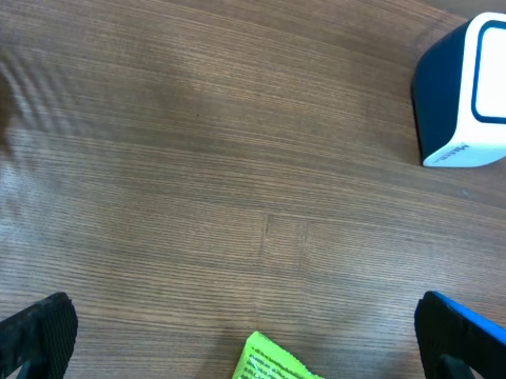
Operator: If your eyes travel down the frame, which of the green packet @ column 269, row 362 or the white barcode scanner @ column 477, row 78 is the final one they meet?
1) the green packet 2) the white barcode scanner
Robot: 1) the green packet
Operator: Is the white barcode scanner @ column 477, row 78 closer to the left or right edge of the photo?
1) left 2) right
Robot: 2) right
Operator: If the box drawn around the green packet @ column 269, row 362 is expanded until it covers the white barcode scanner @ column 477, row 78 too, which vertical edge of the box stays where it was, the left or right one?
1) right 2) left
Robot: 2) left
